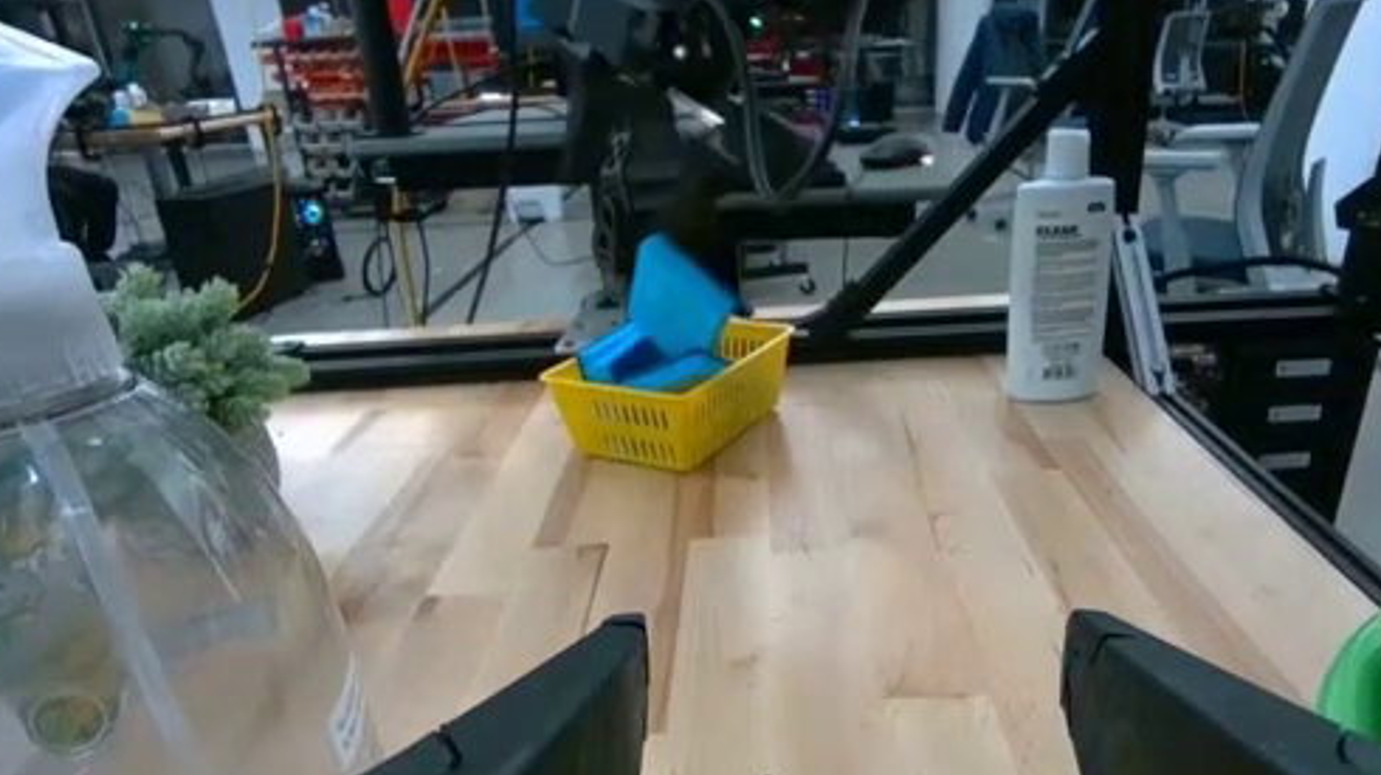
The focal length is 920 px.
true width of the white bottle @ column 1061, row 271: 6.7 cm
